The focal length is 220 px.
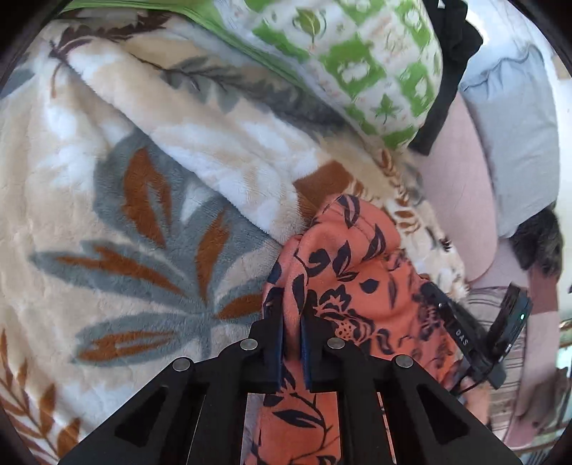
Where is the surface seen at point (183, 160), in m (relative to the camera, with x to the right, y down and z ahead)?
(-0.061, -0.048, 0.112)

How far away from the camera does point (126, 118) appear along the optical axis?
0.284ft

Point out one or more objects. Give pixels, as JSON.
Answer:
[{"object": "plush blanket", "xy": [107, 200]}]

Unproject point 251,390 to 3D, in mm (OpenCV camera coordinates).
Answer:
(-13, 51, 62)

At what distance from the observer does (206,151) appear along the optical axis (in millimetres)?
118

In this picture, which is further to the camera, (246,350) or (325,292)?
(325,292)

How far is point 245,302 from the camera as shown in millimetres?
132

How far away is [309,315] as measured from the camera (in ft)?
0.320

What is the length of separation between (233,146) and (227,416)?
14.0 centimetres

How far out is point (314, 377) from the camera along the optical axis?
2.45 inches

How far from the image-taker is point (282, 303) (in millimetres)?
101

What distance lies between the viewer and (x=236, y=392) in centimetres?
5.2

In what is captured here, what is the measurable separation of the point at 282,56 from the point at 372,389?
181 mm

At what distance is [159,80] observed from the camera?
0.091 metres

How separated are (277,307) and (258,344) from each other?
2.7cm

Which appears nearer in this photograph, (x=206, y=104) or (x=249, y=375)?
(x=249, y=375)

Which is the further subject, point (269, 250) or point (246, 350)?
point (269, 250)

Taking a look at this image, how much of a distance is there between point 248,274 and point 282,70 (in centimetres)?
14.6
